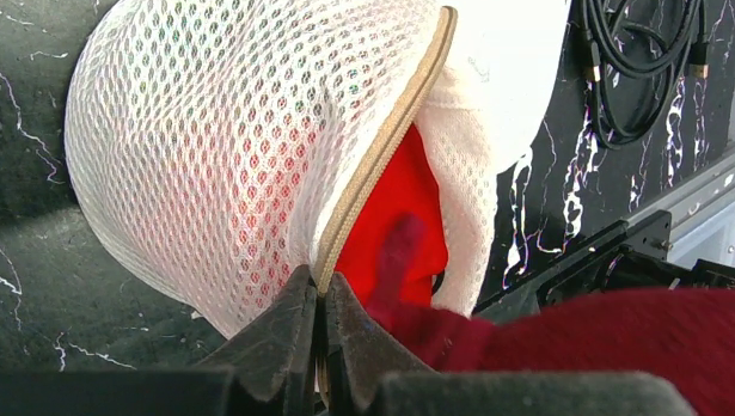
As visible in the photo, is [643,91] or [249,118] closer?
[249,118]

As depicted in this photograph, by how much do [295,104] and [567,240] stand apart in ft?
1.22

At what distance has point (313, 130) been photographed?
13.6 centimetres

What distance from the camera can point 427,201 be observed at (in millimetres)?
240

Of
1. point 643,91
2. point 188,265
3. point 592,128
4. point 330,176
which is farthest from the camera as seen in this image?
point 643,91

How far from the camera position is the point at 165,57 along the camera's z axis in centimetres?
15.4

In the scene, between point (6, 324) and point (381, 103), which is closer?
point (381, 103)

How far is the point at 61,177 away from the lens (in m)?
0.20

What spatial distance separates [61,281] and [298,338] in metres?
0.17

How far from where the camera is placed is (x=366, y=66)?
138 mm

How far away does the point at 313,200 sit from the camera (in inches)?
5.15

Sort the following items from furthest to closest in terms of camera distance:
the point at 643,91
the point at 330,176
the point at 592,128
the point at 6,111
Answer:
the point at 643,91 → the point at 592,128 → the point at 6,111 → the point at 330,176

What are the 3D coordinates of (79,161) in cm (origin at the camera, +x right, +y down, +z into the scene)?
(-10.8, -1.7, 18.5)

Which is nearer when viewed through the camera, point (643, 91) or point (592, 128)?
point (592, 128)

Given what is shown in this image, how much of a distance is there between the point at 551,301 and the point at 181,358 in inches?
12.56

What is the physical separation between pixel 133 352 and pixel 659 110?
45.7 cm

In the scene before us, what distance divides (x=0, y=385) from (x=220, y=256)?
4.61 inches

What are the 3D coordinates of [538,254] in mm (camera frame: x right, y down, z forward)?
(138, 38, 432)

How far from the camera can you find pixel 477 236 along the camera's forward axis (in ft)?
0.77

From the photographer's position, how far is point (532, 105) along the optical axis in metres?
0.35

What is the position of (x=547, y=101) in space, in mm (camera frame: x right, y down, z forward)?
(123, -73, 366)

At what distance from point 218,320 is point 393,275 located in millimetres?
88

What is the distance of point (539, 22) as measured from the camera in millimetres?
346
